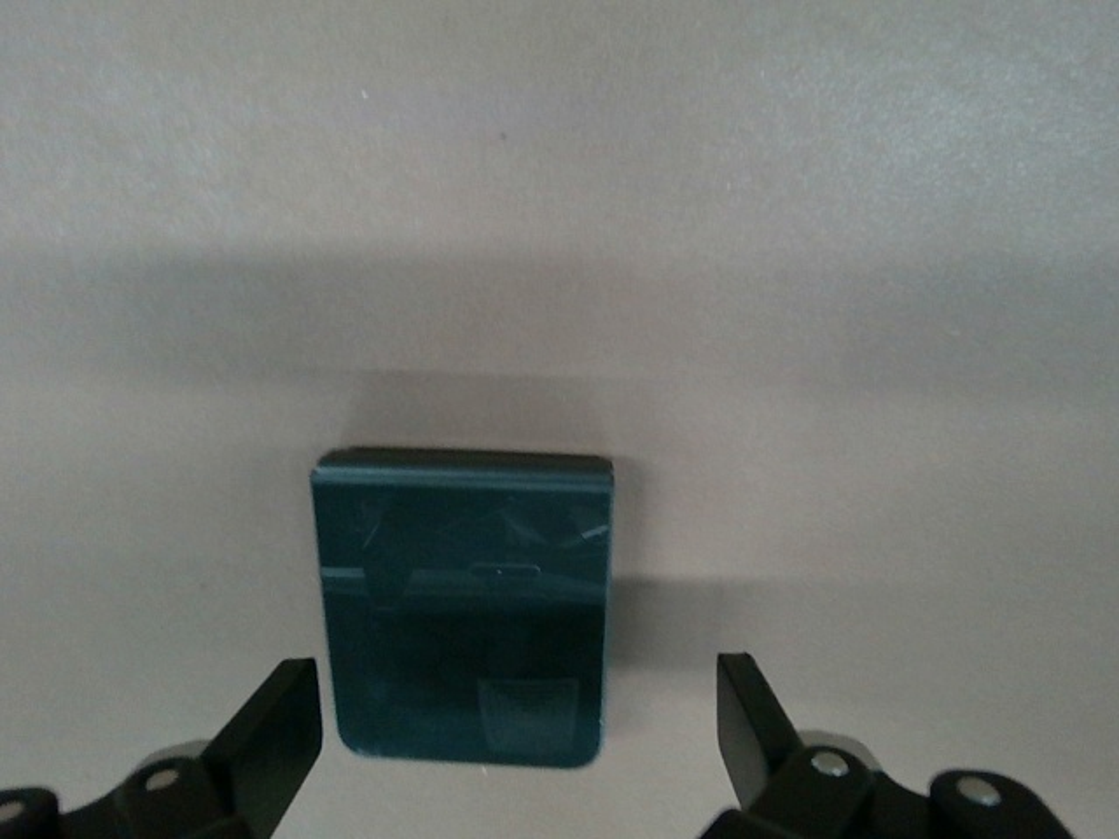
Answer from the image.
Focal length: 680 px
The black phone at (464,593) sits 161 millimeters from the camera.
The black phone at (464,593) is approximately 69 millimeters in width.
